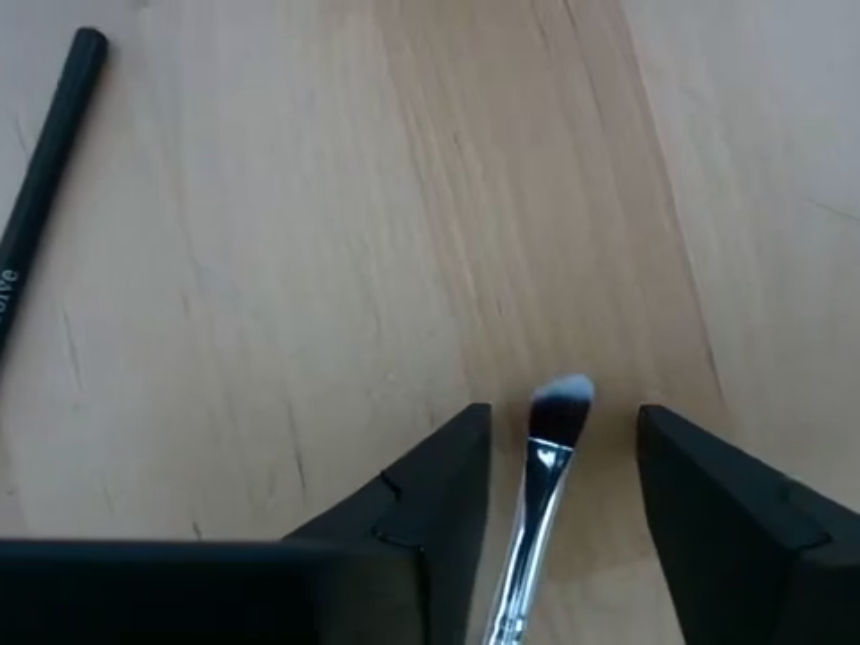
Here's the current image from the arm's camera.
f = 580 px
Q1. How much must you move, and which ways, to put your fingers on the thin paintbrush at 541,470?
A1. left by 0.004 m, down by 0.007 m and back by 0.003 m

